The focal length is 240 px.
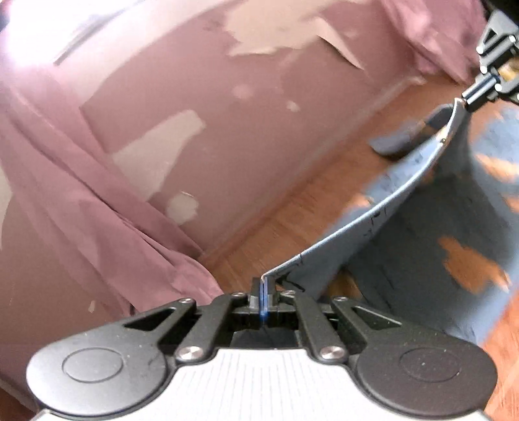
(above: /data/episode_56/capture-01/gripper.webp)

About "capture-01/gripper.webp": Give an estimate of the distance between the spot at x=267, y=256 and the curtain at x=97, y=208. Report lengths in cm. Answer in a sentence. The distance is about 36.5cm.
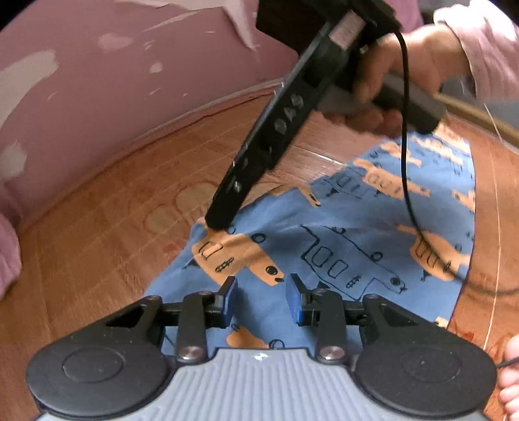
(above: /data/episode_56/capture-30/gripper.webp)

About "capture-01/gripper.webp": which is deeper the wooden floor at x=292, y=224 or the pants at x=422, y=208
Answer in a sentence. The wooden floor is farther.
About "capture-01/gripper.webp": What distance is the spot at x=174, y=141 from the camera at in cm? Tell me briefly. Maybe 51.6cm.
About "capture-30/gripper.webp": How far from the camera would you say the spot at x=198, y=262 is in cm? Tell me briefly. Estimated at 17.8cm.
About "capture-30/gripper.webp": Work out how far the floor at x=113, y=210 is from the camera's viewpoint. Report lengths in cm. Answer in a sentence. That's 26.1cm.
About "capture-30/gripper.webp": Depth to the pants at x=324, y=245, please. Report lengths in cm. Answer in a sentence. It's about 17.8cm away.
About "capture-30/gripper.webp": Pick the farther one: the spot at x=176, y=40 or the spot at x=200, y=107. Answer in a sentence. The spot at x=200, y=107, it's more distant.
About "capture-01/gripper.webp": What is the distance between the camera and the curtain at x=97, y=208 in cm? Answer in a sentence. That's 41.7cm.
